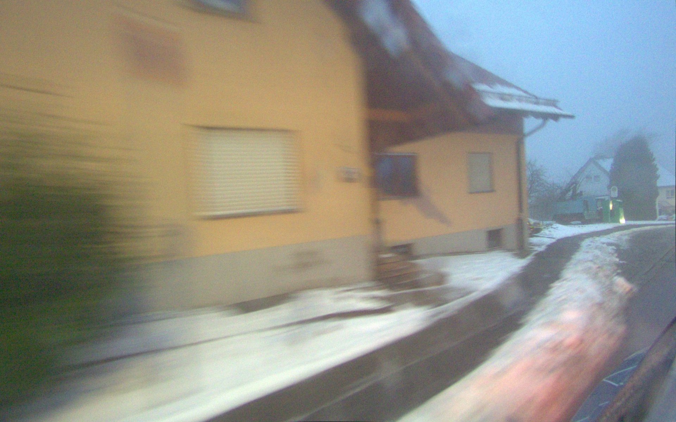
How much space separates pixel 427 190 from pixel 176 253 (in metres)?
7.34

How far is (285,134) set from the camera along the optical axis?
547cm

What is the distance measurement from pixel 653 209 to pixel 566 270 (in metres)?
41.8

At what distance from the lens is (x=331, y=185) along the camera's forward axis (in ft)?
19.0

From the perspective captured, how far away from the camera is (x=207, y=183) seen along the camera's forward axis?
4.91m

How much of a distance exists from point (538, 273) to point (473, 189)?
3.87m

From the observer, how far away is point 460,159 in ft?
35.3

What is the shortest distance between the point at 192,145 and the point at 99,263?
1.81m

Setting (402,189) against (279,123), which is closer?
(279,123)

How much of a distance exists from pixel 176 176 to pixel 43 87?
1.69 metres

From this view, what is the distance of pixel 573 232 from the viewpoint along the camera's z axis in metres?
18.7

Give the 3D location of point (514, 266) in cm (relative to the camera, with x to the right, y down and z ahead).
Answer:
(430, 136, 832)

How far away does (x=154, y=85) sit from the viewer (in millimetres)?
2433

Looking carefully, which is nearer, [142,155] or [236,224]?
[142,155]

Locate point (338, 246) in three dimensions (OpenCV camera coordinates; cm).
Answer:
(8, 63, 584)

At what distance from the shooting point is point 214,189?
495 cm

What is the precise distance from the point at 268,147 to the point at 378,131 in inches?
146

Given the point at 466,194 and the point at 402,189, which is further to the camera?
the point at 466,194

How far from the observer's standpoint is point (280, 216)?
17.7ft

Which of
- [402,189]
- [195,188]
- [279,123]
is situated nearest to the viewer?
[195,188]

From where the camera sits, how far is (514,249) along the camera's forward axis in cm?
1137

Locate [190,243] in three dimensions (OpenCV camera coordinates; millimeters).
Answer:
(-1957, 485, 4789)

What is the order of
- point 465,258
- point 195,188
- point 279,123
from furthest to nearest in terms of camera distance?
1. point 465,258
2. point 279,123
3. point 195,188
